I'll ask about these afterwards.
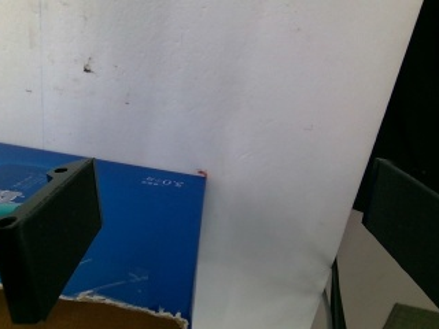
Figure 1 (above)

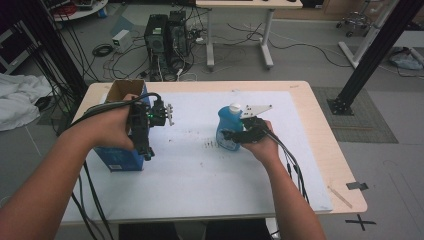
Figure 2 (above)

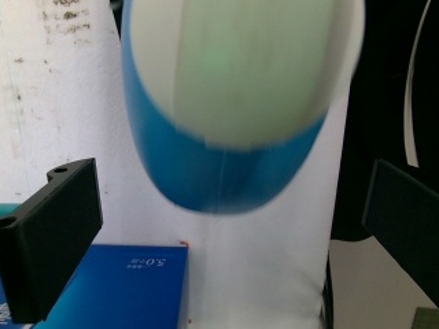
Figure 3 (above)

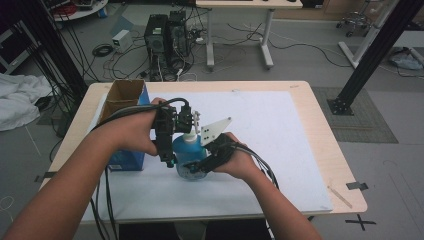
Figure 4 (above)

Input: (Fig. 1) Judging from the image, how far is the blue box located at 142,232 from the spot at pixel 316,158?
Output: approximately 172 mm
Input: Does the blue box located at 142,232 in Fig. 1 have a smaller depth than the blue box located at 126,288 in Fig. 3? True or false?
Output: true
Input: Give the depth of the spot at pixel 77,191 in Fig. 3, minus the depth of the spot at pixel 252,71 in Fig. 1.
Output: -165 mm
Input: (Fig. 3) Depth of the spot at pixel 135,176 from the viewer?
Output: approximately 280 mm
